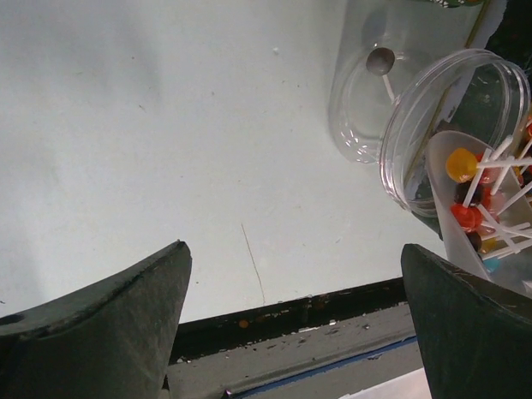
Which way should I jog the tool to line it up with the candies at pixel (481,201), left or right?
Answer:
right
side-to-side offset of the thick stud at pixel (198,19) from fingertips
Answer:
not in view
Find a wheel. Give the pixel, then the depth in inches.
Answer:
can't see any wheel
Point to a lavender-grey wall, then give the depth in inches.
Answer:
not visible
